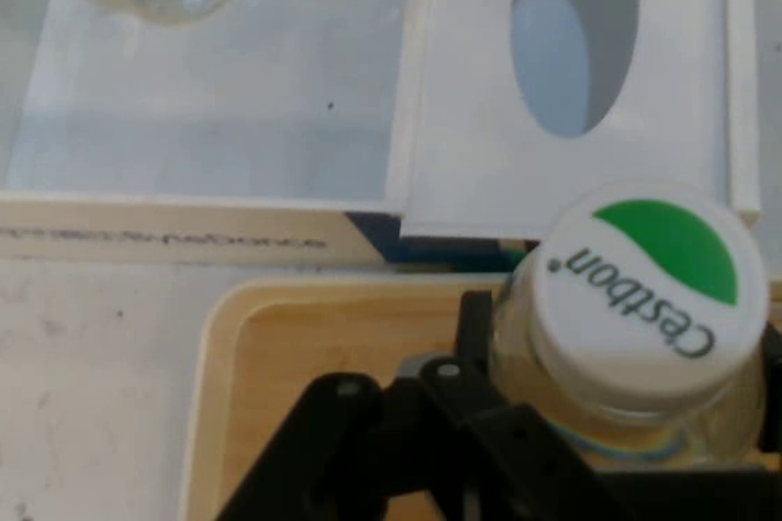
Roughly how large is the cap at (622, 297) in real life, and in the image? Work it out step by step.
Actual span ≈ 3.6 cm
Edge pixels: (534, 297), (768, 297)
Span in the image = 768 - 534 = 234 px
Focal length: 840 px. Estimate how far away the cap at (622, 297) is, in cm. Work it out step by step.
Depth = focal length * actual span / span in the image = 840 * 3.6 / 234 = 12.9 cm
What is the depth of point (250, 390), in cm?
32.0
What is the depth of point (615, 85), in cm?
25.5
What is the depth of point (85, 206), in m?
0.275
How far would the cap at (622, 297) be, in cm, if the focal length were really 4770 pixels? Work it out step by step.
Depth = focal length * actual span / span in the image = 4770 * 3.6 / 234 = 73.4 cm
